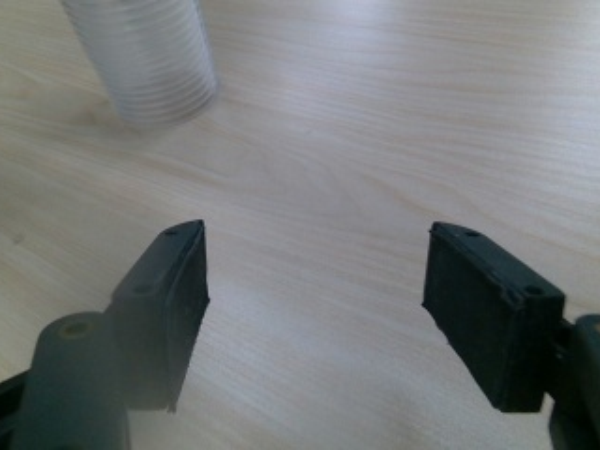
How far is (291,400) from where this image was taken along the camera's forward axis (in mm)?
140

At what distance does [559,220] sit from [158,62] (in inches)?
8.06

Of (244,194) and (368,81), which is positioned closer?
(244,194)

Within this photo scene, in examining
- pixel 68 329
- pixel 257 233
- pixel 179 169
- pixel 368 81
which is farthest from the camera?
pixel 368 81

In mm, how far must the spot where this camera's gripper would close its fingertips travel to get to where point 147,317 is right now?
54

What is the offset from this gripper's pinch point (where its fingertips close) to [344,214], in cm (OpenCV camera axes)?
(1.7, -1.1, 7.7)

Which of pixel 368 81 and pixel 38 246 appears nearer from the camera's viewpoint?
pixel 38 246

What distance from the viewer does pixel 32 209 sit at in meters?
0.21

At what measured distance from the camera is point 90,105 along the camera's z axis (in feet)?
0.88

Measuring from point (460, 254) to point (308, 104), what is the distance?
17.9 centimetres

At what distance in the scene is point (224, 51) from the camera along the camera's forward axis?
0.30 metres

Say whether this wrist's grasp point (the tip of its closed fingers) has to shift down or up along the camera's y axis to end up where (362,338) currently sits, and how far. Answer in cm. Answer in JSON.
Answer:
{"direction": "down", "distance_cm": 3.5}

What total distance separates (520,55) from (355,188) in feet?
0.50

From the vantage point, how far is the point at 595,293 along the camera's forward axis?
15.5 cm

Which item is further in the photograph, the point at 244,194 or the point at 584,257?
the point at 244,194

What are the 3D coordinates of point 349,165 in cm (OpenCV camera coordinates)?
(2.5, -3.0, 20.9)

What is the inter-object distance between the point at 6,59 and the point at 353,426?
38.9 centimetres

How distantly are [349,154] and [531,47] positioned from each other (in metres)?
0.15

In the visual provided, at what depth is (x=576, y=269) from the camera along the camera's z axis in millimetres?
162

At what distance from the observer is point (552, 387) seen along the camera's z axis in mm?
74

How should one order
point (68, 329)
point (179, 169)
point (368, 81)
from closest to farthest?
point (68, 329) < point (179, 169) < point (368, 81)

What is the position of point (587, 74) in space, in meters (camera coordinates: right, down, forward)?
(0.165, -0.087, 0.240)

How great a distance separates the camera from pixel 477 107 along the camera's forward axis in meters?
0.23

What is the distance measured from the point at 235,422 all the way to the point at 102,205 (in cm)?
13.3

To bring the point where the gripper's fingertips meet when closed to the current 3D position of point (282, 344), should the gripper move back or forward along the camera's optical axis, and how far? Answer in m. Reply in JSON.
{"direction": "forward", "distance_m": 0.040}

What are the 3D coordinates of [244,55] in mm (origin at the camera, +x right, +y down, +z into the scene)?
(-40, -122, 291)

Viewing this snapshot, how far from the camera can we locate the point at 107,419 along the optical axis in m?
0.05
